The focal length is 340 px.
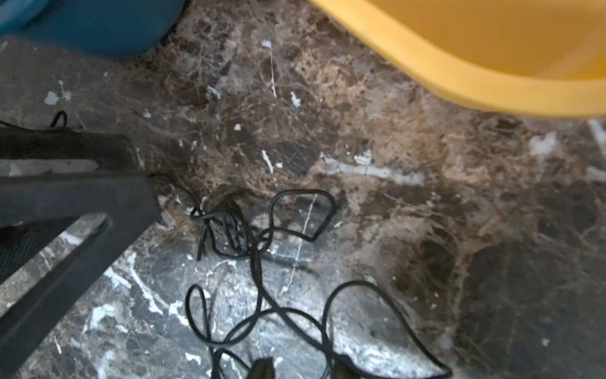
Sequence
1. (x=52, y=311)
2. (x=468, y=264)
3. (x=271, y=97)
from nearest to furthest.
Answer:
(x=52, y=311), (x=468, y=264), (x=271, y=97)

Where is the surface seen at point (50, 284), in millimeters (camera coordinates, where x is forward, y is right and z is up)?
(96, -71, -25)

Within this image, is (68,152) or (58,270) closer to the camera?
(58,270)

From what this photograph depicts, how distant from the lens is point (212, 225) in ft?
0.52

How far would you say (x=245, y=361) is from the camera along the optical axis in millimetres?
155

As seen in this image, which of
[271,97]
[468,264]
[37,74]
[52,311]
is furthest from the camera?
[37,74]

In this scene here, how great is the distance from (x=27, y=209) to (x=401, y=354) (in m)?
0.13

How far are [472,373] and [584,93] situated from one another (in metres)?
0.10

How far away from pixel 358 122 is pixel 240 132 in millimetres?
53

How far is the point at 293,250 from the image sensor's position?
14.6 cm

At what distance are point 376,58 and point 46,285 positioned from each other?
0.426ft

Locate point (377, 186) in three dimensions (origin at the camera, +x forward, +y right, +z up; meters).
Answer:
(0.134, 0.029, 0.001)

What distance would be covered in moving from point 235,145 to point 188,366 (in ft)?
0.33

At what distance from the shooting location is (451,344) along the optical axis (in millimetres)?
128

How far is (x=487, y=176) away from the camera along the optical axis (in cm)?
12.2

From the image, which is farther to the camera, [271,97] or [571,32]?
[271,97]

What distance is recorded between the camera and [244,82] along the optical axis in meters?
0.15

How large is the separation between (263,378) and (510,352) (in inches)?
3.63

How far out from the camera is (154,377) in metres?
0.17

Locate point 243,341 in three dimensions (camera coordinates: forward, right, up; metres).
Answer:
(0.155, -0.027, -0.064)

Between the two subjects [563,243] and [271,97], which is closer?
[563,243]

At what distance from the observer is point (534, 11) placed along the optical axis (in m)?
0.11

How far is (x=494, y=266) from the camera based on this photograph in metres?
0.12
